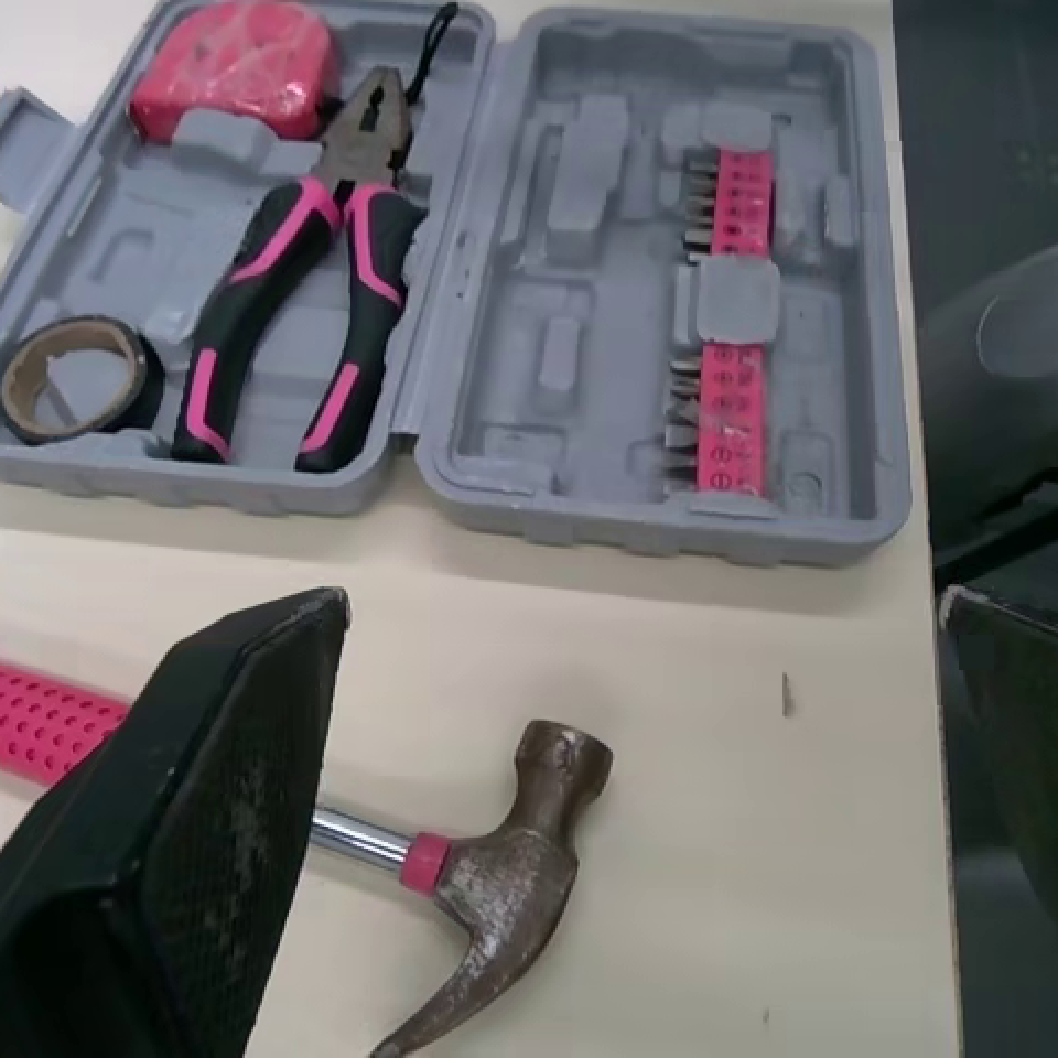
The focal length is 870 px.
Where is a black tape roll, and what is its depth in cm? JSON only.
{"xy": [82, 331], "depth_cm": 23.2}
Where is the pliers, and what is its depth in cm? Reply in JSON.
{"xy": [294, 230], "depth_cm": 24.2}
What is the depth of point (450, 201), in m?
0.25
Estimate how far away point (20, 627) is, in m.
0.21
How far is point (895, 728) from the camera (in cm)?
20.0
